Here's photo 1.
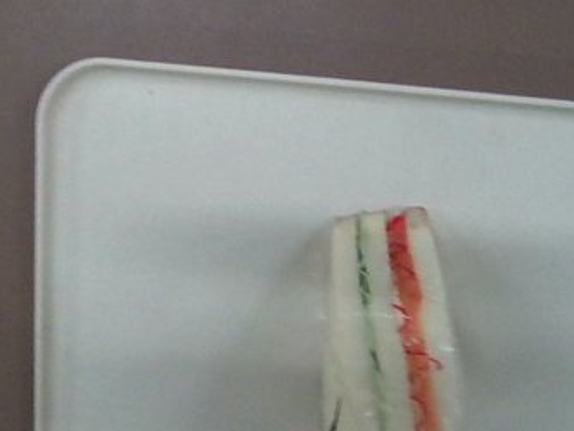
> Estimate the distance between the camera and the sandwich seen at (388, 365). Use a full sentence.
From the lens, the sandwich seen at (388, 365) is about 11.7 in away.
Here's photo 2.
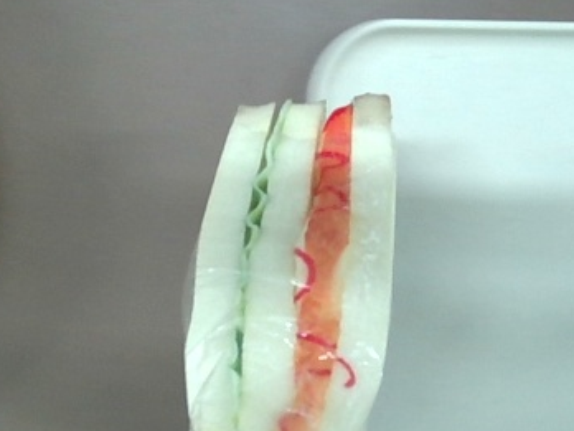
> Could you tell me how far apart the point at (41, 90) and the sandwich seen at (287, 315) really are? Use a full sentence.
The distance from the point at (41, 90) to the sandwich seen at (287, 315) is 8.9 in.
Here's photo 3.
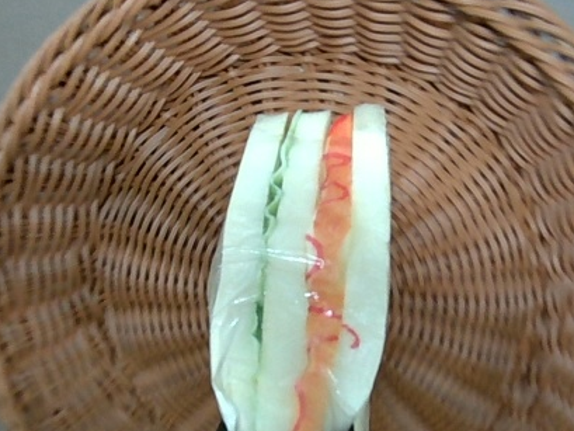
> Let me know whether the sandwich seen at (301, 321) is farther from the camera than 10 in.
no
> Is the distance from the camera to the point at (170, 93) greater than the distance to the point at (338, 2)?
yes
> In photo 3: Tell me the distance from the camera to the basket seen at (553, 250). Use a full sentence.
Seen from the camera, the basket seen at (553, 250) lies at a depth of 9.3 in.
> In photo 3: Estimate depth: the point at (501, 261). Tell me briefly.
The point at (501, 261) is at a depth of 9.6 in.
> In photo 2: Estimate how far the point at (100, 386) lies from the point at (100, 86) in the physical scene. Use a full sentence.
A string stretched from the point at (100, 86) to the point at (100, 386) would measure 6.0 in.
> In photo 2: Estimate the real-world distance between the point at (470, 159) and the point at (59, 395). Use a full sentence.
The estimated distance from the point at (59, 395) to the point at (470, 159) is 9.6 in.
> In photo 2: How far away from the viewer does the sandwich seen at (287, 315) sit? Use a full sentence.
The sandwich seen at (287, 315) lies at roughly 5.1 in from the camera.
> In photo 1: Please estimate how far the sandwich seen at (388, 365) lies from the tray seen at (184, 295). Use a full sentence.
The Euclidean distance from the sandwich seen at (388, 365) to the tray seen at (184, 295) measures 4.8 in.
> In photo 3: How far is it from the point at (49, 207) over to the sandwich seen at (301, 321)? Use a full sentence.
Going straight from the point at (49, 207) to the sandwich seen at (301, 321) covers 6.3 in.
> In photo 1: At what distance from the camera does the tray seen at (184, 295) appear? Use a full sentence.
The picture puts the tray seen at (184, 295) at a depth of 14.2 in.
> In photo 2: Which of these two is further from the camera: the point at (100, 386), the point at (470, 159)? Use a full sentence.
In terms of distance to the camera, between the point at (100, 386) and the point at (470, 159) the larger belongs to the point at (100, 386).
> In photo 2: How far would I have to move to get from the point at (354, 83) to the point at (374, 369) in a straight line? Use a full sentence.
The straight-line distance between the point at (354, 83) and the point at (374, 369) is 7.2 in.
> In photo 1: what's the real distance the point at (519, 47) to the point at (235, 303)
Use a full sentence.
The estimated distance from the point at (235, 303) to the point at (519, 47) is 7.5 in.
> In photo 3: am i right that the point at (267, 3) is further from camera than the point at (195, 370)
no
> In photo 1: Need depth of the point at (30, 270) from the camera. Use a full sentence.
Measured from the camera, the point at (30, 270) is 14.2 in away.
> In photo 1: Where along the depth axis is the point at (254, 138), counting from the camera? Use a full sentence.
Seen from the camera, the point at (254, 138) lies at a depth of 13.7 in.
